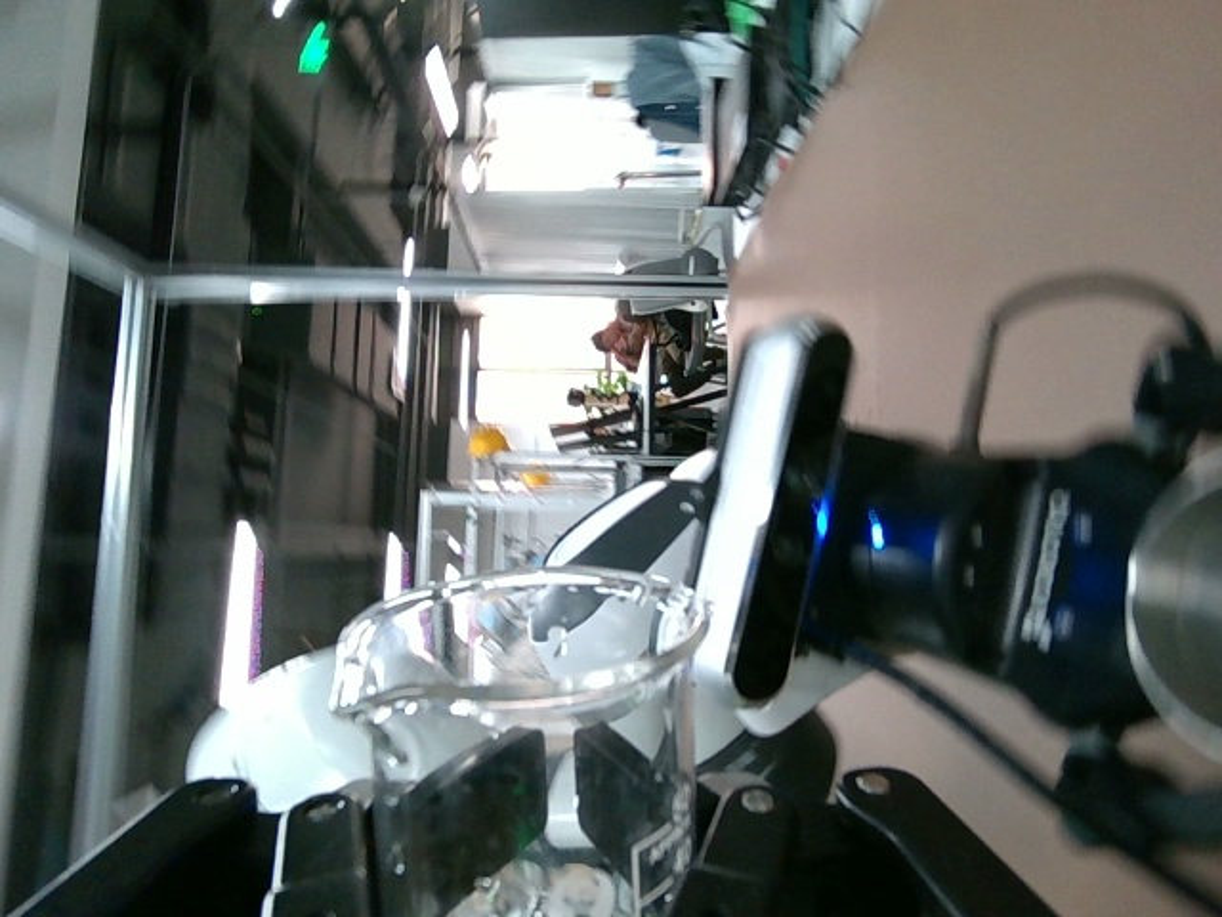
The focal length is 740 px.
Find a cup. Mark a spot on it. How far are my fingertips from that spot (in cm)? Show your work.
Where the fingertips would meet: pixel (566, 730), depth ≈ 16.4 cm
Cup: pixel (520, 698), depth ≈ 10.3 cm
Forward = object depth - fingertip depth = 10.3 - 16.4 = -6.1 cm
Right of the fingertips ≈ -0.2 cm
Down from the fingertips ≈ -2.7 cm
Total distance = sqrt(forward^2 + right^2 + down^2) = sqrt((-6.1)^2 + (-0.2)^2 + (-2.7)^2) = 6.7 cm
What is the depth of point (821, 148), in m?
0.89
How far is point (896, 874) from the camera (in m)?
0.09
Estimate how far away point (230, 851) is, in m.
0.10
